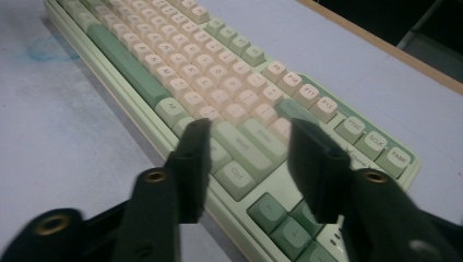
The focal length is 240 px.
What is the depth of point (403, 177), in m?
0.17
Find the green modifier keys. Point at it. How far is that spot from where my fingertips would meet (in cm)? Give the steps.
Where the fingertips would meet: pixel (249, 144), depth: about 11.2 cm
Green modifier keys: pixel (235, 175), depth: about 15.0 cm
Ahead = object depth - fingertip depth = 15.0 - 11.2 = 3.8 cm
Right of the fingertips: about -0.6 cm
Down from the fingertips: about 2.1 cm
Straight-line distance = sqrt(ahead^2 + right^2 + down^2) = sqrt(3.8^2 + (-0.6)^2 + 2.1^2) = 4.4 cm
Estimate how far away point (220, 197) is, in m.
0.15
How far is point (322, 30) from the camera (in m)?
0.38
